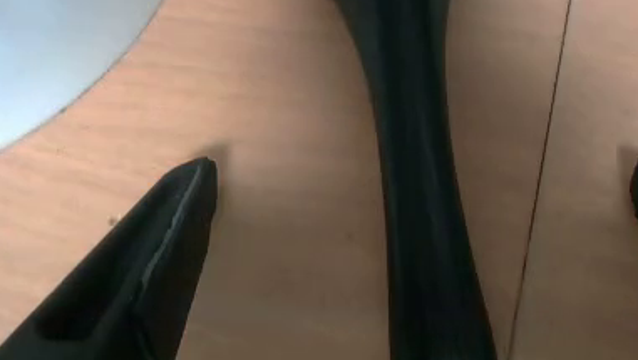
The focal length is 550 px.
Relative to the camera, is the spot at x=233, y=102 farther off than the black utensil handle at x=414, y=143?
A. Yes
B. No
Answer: A.
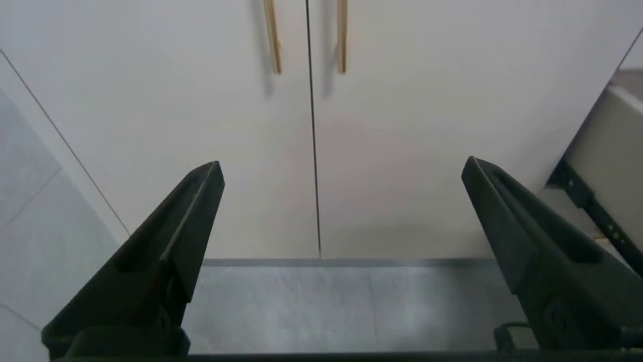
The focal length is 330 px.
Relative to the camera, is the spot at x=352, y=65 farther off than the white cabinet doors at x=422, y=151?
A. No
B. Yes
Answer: A.
